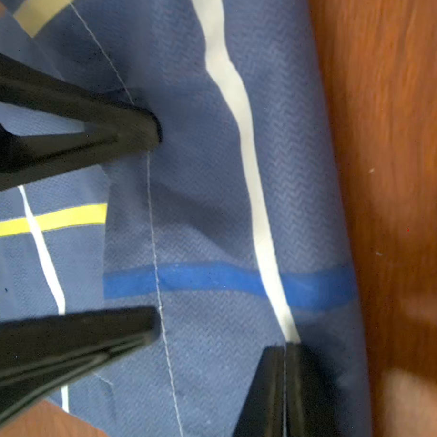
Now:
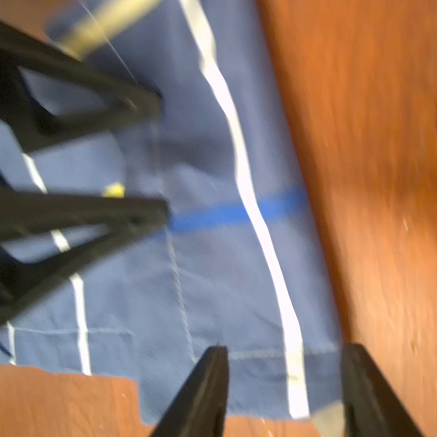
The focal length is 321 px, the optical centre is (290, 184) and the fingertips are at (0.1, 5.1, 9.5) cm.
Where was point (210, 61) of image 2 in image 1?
[218, 46]
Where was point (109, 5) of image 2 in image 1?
out of view
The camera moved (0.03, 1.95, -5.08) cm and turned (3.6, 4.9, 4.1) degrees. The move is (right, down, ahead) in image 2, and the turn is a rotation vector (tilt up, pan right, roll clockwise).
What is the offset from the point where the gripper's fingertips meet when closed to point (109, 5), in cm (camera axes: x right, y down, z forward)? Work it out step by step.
Match in image 1: out of view, so can't triangulate
Depth by eye ≈ 16.6 cm
Right of the camera ≈ -9.4 cm
Down from the camera ≈ -8.6 cm
From the fingertips = (right, down, depth) - fingertips = (-9.4, -8.6, 16.6) - (0.1, 5.1, 9.5) = (-9.5, -13.7, 7.1) cm
Between the fingers? no
